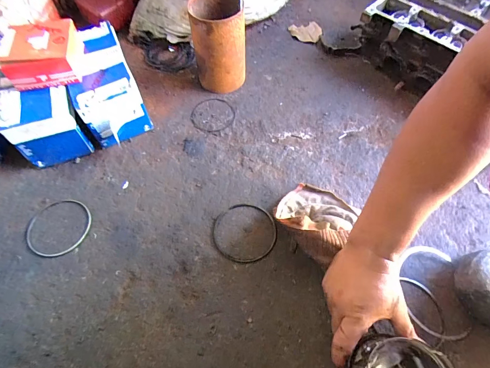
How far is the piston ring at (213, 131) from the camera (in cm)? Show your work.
Opposite edges: (190, 116), (236, 116)
Physical span ≈ 9.2 cm
Span in pixels = 236 - 190 = 46 px
Focal length ≈ 310 px
Distance from the camera = focal length · physical span / span in pixels = 310 · 9.2 / 46 = 62.0 cm
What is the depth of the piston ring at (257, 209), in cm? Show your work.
Opposite edges: (211, 233), (277, 233)
Physical span ≈ 10.5 cm
Span in pixels = 277 - 211 = 66 px
Distance from the camera = focal length · physical span / span in pixels = 310 · 10.5 / 66 = 49.3 cm
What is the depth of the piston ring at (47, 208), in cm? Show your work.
Opposite edges: (25, 229), (90, 229)
Physical span ≈ 10.4 cm
Span in pixels = 90 - 25 = 65 px
Distance from the camera = focal length · physical span / span in pixels = 310 · 10.4 / 65 = 49.6 cm
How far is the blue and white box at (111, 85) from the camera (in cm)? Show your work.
Opposite edges: (79, 30), (123, 141)
Physical span ≈ 22.6 cm
Span in pixels = √((123 - 79)² + (141 - 30)²) = 119 px
Distance from the camera = focal length · physical span / span in pixels = 310 · 22.6 / 119 = 58.9 cm
